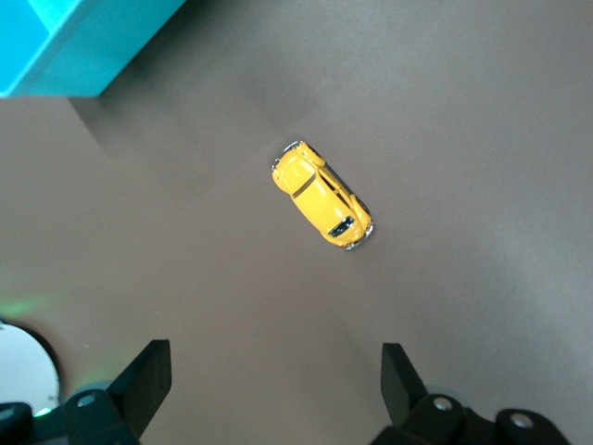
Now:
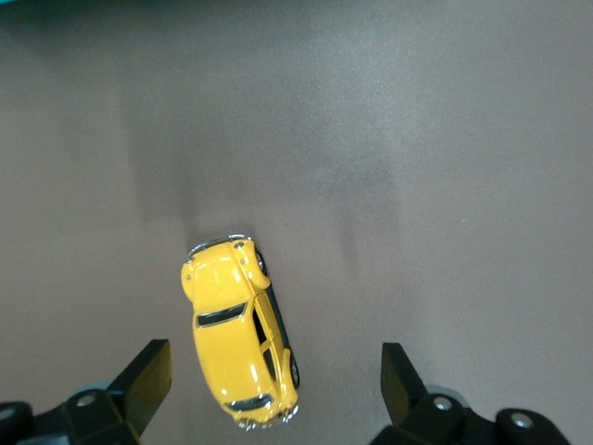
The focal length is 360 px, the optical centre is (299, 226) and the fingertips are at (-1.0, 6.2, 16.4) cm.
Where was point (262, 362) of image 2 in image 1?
[338, 200]
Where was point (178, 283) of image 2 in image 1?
[273, 186]
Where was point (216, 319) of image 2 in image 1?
[302, 189]
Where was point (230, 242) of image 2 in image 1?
[291, 148]
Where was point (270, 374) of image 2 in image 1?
[345, 206]
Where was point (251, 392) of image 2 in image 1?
[339, 220]
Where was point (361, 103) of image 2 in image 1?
[328, 26]
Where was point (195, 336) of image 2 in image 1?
[296, 203]
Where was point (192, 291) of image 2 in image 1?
[283, 183]
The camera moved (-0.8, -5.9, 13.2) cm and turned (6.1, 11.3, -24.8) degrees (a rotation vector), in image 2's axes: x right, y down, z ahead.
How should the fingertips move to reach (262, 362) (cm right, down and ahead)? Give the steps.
Same point in image 1: (338, 200)
Lens distortion: small
Without the rotation = (338, 200) rotated by (-6.1, -11.3, 24.8) degrees = (268, 241)
Parallax in y = 241 - 362 = -121 px
Pixels from centre = 241 - 226 = 15 px
Depth = (focal length * move down - pixels from centre * move ahead) / parallax = (360 * (-5.9) - 15 * 13.2) / (-121) = (-2124 - 198) / (-121) = -2322 / (-121) = 19.2 cm
Right of the camera = (x - centre x) * depth / focal length = (262 - 299) * 19.2 / 360 = -2.0 cm
Down from the camera = (y - centre y) * depth / focal length = (362 - 226) * 19.2 / 360 = 7.3 cm
Offset = (right, down, depth) - fingertips = (-2.0, 7.3, 19.2) - (-1.0, 6.2, 16.4) = (-1.0, 1.1, 2.8) cm
If I closed now, would that point be between the fingertips? no
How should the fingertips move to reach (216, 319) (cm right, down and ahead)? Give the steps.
Same point in image 1: (302, 189)
Lens distortion: small
Without the rotation = (302, 189) rotated by (-6.1, -11.3, 24.8) degrees = (240, 216)
Parallax in y = 216 - 319 = -103 px
Pixels from centre = 216 - 226 = -10 px
Depth = (focal length * move down - pixels from centre * move ahead) / parallax = (360 * (-5.9) - (-10) * 13.2) / (-103) = (-2124 - (-132)) / (-103) = -1992 / (-103) = 19.3 cm
Right of the camera = (x - centre x) * depth / focal length = (216 - 299) * 19.3 / 360 = -4.4 cm
Down from the camera = (y - centre y) * depth / focal length = (319 - 226) * 19.3 / 360 = 5.0 cm
Offset = (right, down, depth) - fingertips = (-4.4, 5.0, 19.3) - (-1.0, 6.2, 16.4) = (-3.4, -1.2, 2.9) cm
If I closed now, would that point be between the fingertips? no
